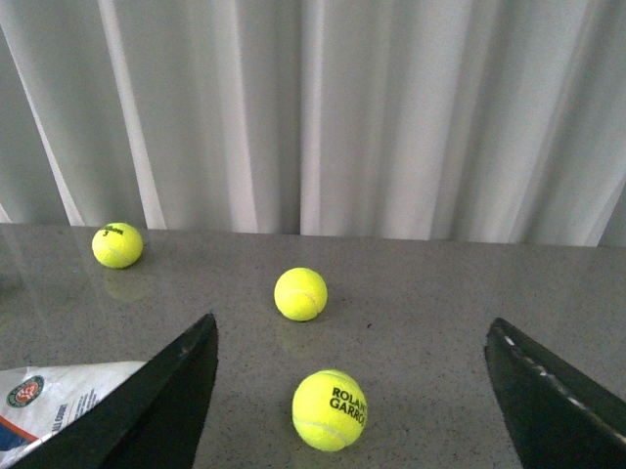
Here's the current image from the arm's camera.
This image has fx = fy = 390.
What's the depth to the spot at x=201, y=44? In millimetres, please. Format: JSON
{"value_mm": 567}
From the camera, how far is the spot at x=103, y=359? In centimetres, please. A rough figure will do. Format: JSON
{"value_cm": 44}
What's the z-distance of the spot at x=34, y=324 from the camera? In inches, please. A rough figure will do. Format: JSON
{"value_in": 19}
